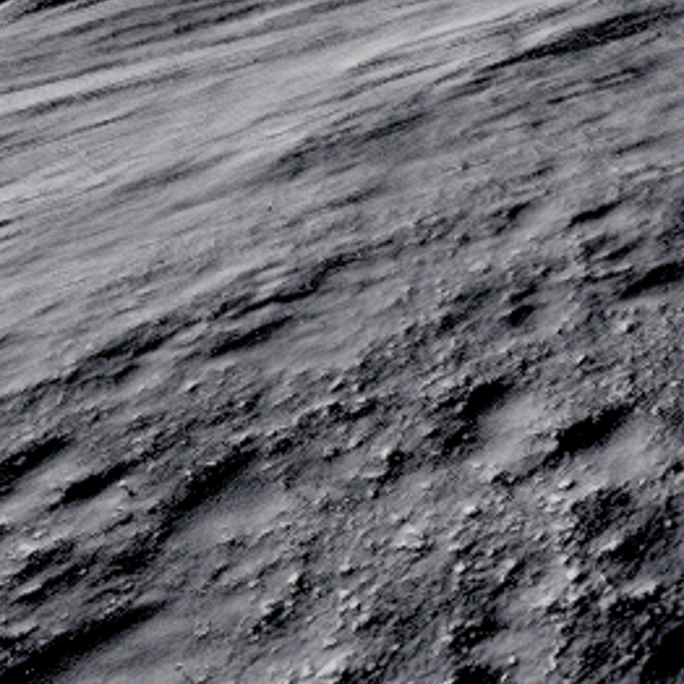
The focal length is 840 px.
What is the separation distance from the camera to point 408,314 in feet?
27.1

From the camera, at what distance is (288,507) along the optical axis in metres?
6.11

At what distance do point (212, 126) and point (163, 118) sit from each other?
12.2ft

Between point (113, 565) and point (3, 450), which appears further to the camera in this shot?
point (3, 450)

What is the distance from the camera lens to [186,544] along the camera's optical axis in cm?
611

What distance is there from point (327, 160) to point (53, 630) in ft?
35.2

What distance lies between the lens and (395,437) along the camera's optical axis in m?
6.47

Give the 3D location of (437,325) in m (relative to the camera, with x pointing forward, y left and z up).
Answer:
(7.89, -0.94, 0.13)

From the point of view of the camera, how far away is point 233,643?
16.6ft

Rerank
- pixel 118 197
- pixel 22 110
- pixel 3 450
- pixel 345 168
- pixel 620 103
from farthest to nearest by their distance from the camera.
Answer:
pixel 22 110, pixel 118 197, pixel 345 168, pixel 620 103, pixel 3 450

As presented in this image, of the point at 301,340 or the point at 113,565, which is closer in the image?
the point at 113,565

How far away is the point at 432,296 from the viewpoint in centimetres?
847

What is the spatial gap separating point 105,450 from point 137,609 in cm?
232

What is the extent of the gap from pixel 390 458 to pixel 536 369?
4.78 feet

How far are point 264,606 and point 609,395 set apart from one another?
9.57 ft

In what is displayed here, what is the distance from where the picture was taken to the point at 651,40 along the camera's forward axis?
1694 cm

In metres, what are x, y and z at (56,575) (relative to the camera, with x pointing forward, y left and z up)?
(6.27, 2.02, -1.72)

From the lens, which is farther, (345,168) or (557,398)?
(345,168)

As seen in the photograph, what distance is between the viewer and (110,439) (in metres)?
7.86

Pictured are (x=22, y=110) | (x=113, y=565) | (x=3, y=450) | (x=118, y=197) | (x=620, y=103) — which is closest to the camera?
(x=113, y=565)

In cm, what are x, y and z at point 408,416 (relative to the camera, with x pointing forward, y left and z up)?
(667, -57, -62)

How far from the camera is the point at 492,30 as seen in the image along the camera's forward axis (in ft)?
79.3

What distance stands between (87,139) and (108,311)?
49.4ft
